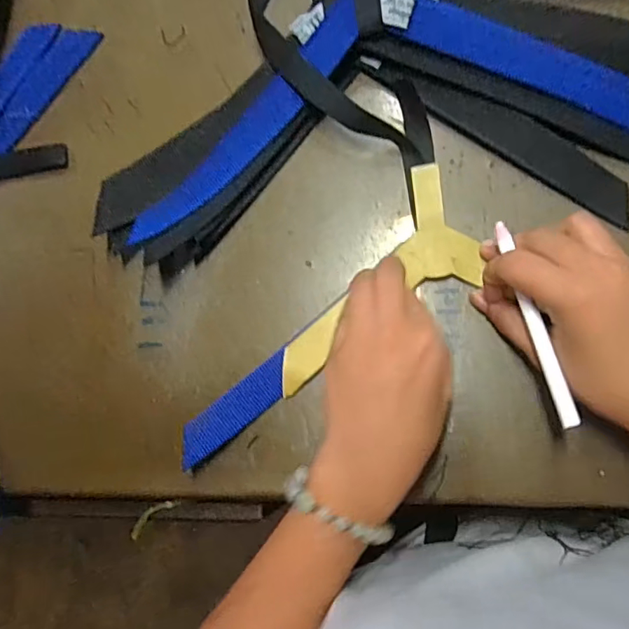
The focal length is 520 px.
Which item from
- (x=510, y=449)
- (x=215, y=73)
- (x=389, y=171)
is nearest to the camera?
(x=510, y=449)

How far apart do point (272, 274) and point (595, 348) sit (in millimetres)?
206

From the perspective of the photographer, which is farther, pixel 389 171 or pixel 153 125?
pixel 153 125

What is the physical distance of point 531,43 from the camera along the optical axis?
0.35 m

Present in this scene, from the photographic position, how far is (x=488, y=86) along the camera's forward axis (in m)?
0.35

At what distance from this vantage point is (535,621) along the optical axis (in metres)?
0.21

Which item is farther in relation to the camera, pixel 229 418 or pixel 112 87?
pixel 112 87

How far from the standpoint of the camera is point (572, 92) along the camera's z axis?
0.34 m

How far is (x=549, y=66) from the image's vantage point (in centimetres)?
34.6

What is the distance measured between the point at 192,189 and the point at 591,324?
266 mm

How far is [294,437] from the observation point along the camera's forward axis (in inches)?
13.43

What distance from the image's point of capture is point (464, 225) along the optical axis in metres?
0.35

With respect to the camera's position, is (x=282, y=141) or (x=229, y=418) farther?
(x=282, y=141)

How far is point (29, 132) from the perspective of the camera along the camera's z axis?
42.1 centimetres

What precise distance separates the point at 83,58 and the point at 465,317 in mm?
340

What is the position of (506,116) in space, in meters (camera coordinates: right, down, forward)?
(0.123, -0.122, 0.352)

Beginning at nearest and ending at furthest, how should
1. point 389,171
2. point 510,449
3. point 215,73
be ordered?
point 510,449
point 389,171
point 215,73

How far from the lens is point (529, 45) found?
1.141 ft

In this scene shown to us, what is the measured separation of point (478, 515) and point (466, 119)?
0.993 ft

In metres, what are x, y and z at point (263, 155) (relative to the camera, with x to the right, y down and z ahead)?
(-0.034, -0.104, 0.378)

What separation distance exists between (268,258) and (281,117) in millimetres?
94

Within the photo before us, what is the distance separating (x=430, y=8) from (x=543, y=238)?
16.2 cm

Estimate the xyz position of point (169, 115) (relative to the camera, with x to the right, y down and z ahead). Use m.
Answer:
(-0.103, -0.138, 0.404)
